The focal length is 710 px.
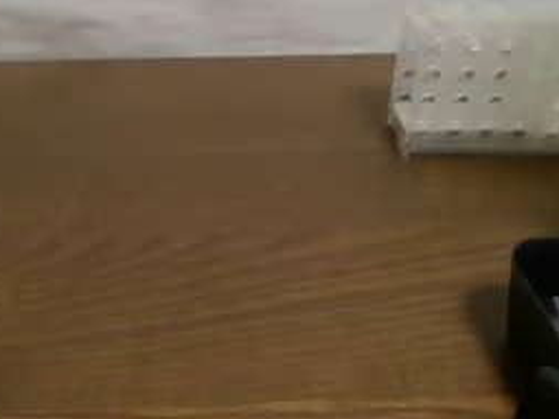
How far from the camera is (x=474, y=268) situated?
41.2 centimetres

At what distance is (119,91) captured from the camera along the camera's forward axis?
1.839 ft

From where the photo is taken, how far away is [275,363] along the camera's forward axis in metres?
0.341

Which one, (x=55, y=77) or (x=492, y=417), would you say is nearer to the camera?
(x=492, y=417)

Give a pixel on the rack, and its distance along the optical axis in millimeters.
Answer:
[546,82], 489 millimeters

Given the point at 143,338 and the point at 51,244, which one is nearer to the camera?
the point at 143,338

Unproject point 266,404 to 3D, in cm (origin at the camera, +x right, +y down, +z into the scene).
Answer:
(-0.7, 8.5, 32.0)

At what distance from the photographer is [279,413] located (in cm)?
31.7

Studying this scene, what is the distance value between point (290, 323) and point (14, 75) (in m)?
0.353

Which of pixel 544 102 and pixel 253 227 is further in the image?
pixel 544 102

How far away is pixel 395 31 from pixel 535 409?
0.582 metres

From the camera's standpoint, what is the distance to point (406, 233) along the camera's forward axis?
0.434 m

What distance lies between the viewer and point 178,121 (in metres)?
0.525

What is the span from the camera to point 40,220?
16.31 inches

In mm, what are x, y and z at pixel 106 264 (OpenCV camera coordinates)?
(-96, 30, 387)

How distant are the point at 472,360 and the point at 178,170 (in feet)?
0.707

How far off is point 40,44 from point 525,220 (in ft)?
1.349

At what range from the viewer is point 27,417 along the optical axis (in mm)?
301
